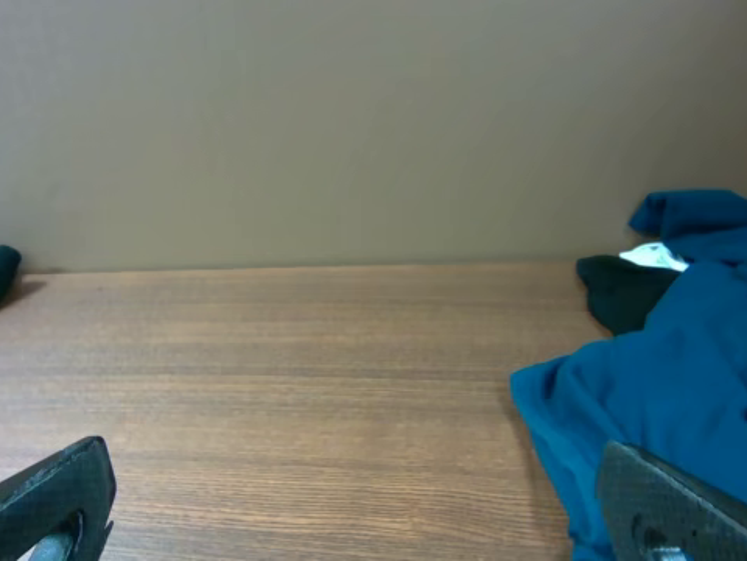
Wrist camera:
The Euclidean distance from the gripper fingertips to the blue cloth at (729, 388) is 0.35 m.
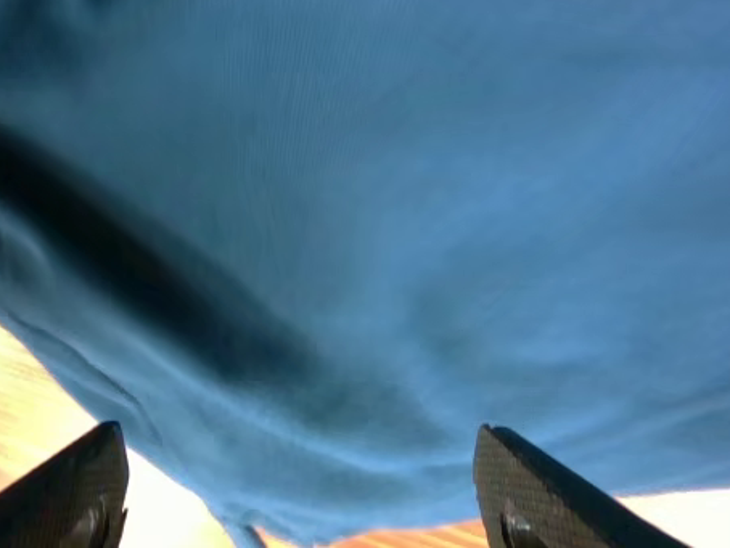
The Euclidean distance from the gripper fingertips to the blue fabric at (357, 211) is 0.06 m.
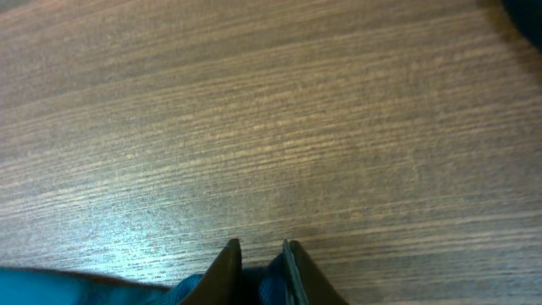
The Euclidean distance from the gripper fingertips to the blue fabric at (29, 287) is 0.13 m.
